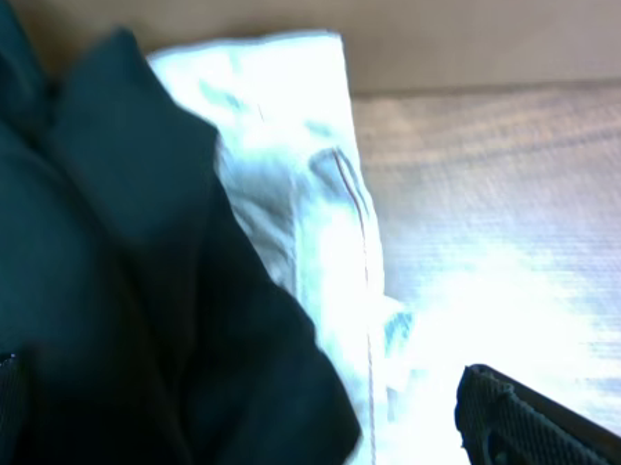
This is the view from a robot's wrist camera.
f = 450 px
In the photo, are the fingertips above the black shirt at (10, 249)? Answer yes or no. no
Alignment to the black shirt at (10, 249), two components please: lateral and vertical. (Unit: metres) 0.075 meters to the left, 0.000 meters up
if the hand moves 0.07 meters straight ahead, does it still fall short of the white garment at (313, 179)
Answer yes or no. yes
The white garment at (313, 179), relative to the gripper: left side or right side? right
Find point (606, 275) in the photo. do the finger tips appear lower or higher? lower
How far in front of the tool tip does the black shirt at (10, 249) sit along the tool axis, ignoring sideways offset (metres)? roughly 0.055 meters
